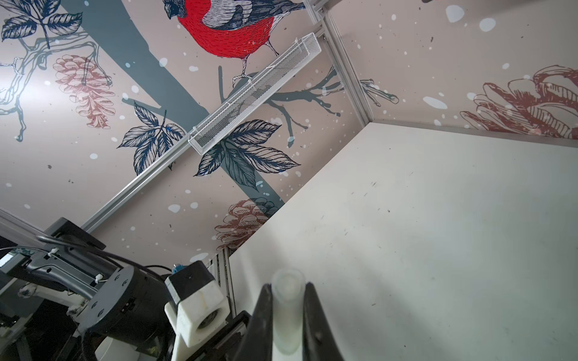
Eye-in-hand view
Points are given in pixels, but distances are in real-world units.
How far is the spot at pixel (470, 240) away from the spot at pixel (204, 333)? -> About 41.4 cm.
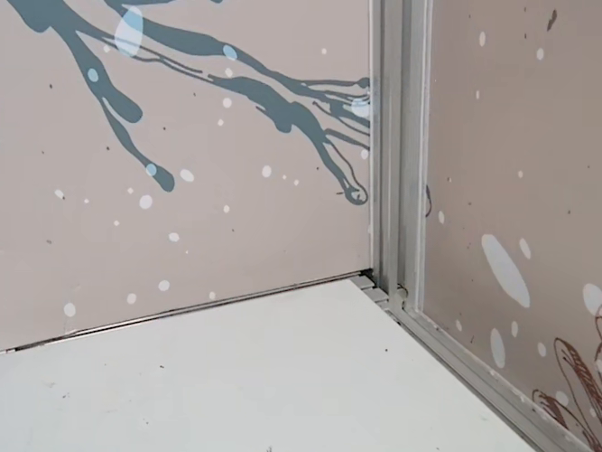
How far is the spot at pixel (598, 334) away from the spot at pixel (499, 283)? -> About 9.9 cm.
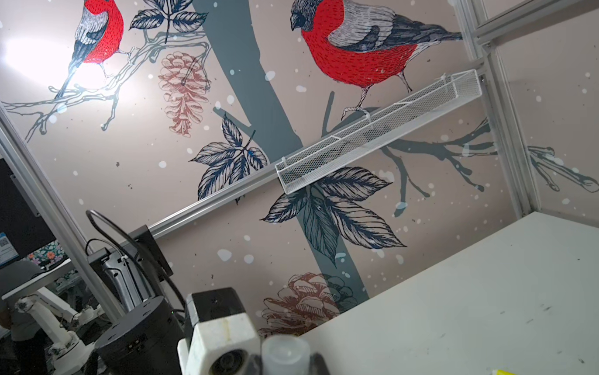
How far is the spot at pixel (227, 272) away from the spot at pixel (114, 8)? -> About 59.9 cm.
